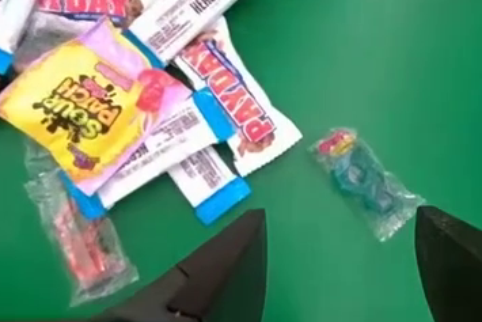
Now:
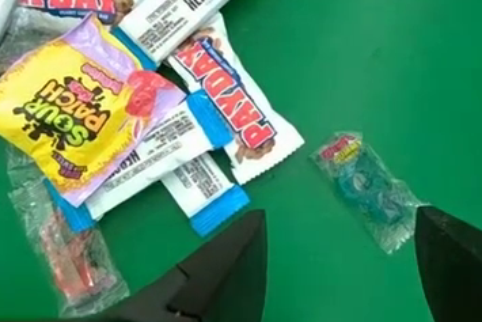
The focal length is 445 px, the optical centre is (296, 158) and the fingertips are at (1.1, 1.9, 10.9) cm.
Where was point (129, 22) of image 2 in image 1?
[139, 25]
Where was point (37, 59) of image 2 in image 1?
[54, 58]
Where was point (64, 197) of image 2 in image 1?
[78, 187]
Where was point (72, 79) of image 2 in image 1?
[86, 77]
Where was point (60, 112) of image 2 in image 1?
[75, 106]
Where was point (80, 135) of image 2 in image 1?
[94, 128]
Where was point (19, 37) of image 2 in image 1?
[37, 38]
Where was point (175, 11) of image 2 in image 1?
[182, 15]
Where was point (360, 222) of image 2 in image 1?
[355, 212]
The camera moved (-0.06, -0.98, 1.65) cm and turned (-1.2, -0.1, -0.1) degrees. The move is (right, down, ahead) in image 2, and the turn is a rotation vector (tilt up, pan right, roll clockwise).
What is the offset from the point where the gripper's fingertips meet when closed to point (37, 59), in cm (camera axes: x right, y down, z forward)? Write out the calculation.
Same point in image 1: (54, 58)
Lens distortion: small
Corrected for the turn = (54, 58) rotated by (1.2, 0.1, 0.1) degrees = (54, 48)
Disparity in x = 54 - 37 = 17 px
Pixels from centre = 54 - 296 = -242 px
Depth = (focal length · move right - pixels from centre · move ahead) / disparity = (445 · (-0.06) - (-242) · 1.65) / 17 = (-26.7 - (-399.3)) / 17 = 372.6 / 17 = 21.9 cm
Right of the camera ≈ -12.9 cm
Down from the camera ≈ -4.9 cm
Offset = (right, down, depth) - fingertips = (-12.9, -4.9, 21.9) - (1.1, 1.9, 10.9) = (-14.0, -6.8, 11.0) cm
Between the fingers? no
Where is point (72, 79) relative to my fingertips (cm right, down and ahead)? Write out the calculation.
Same point in image 1: (86, 77)
Lens distortion: small
Corrected for the turn = (86, 77) rotated by (1.2, 0.1, 0.1) degrees = (86, 67)
Disparity in x = 86 - 72 = 14 px
Pixels from centre = 86 - 296 = -210 px
Depth = (focal length · move right - pixels from centre · move ahead) / disparity = (445 · (-0.06) - (-210) · 1.65) / 14 = (-26.7 - (-346.5)) / 14 = 319.8 / 14 = 22.8 cm
Right of the camera = (x - centre x) · depth / focal length = (72 - 296) · 22.8 / 445 = -11.5 cm
Down from the camera = (y - centre y) · depth / focal length = (79 - 158) · 22.8 / 445 = -4.0 cm
Offset = (right, down, depth) - fingertips = (-11.5, -4.0, 22.8) - (1.1, 1.9, 10.9) = (-12.6, -5.9, 11.9) cm
Between the fingers? no
